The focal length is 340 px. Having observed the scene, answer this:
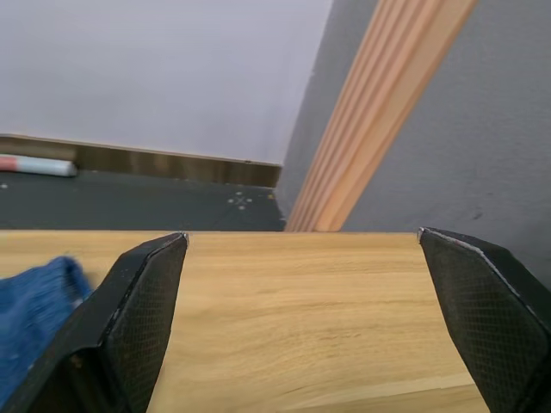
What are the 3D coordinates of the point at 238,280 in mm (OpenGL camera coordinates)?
(-23, -48, -213)

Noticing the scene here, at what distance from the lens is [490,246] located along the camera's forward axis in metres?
0.078

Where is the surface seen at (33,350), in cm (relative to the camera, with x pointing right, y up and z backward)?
(-10.6, -6.4, -14.5)

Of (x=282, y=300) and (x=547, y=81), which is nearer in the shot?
(x=282, y=300)

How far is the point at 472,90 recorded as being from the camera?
1.823ft

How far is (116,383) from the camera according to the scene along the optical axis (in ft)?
0.203

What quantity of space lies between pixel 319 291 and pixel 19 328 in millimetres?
162

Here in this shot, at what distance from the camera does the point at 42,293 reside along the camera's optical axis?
0.160 meters

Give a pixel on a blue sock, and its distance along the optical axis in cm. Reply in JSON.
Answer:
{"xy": [30, 296], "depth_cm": 15.9}

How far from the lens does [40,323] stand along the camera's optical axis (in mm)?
151

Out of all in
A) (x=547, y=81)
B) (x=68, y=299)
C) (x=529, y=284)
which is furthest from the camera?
(x=547, y=81)

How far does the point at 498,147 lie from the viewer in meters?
0.563

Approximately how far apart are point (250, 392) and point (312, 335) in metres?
0.049

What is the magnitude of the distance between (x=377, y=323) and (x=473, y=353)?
0.475ft

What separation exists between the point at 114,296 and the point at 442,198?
28.49 inches

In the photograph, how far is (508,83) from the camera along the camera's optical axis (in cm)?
51.1

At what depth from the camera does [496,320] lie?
0.230ft

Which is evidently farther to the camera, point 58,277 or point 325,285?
point 325,285
